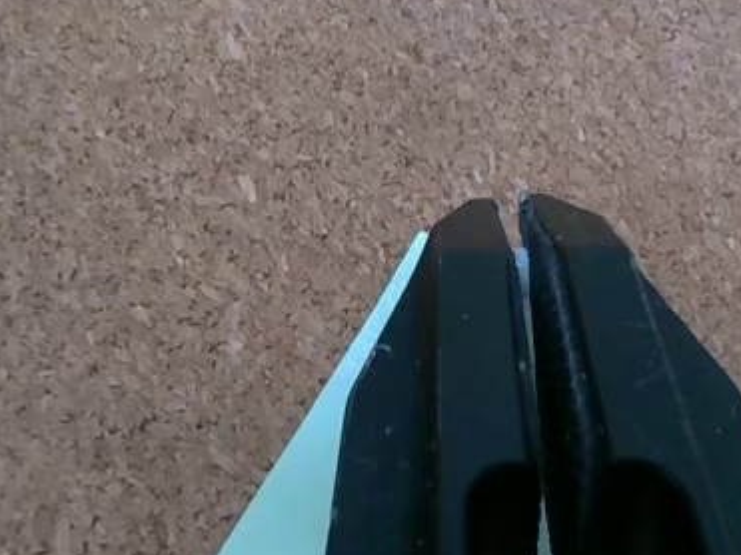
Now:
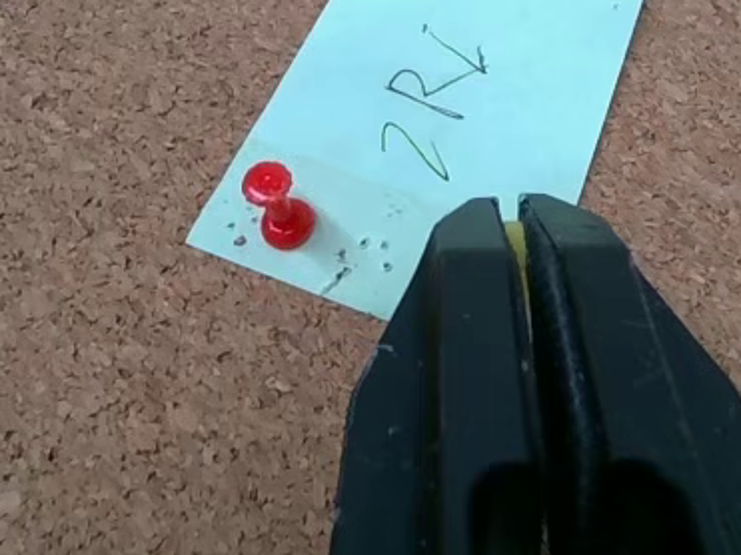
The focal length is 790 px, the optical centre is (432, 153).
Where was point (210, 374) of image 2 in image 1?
out of view
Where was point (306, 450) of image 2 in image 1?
out of view
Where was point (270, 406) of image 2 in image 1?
out of view
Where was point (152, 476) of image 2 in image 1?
out of view
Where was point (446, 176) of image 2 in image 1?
out of view
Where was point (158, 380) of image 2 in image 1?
out of view
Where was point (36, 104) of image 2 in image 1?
out of view
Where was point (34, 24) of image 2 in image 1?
out of view
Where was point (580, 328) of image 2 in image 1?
on the gripper
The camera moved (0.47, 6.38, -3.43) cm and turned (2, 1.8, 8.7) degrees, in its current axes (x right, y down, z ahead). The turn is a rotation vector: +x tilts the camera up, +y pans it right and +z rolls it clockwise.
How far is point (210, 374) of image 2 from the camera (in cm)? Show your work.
In image 1: out of view, so can't triangulate
Depth by eye: about 10.3 cm
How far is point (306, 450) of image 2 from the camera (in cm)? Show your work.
In image 1: out of view, so can't triangulate
Depth by eye: about 9.8 cm
